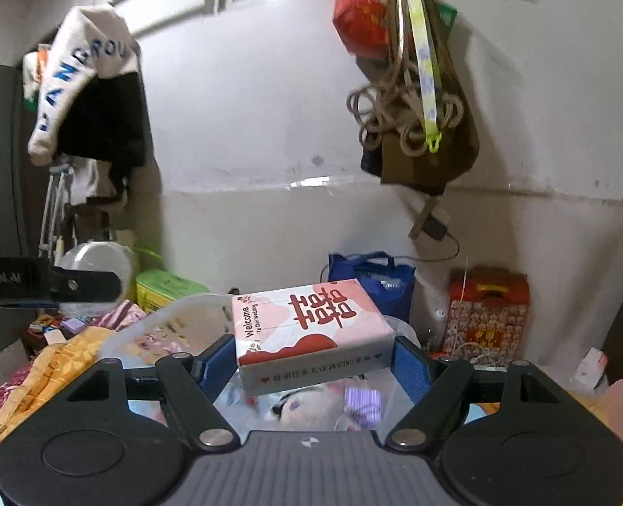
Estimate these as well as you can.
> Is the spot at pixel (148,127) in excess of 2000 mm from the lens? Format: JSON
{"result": false}
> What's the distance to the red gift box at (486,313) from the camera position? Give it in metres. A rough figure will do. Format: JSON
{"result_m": 0.86}
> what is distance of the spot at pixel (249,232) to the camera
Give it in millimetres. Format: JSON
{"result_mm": 1076}
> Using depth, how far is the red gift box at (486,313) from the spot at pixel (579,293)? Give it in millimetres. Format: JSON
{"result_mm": 363}
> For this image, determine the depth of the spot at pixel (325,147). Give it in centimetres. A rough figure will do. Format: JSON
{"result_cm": 95}
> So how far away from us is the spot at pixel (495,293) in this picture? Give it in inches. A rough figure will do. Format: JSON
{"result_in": 34}
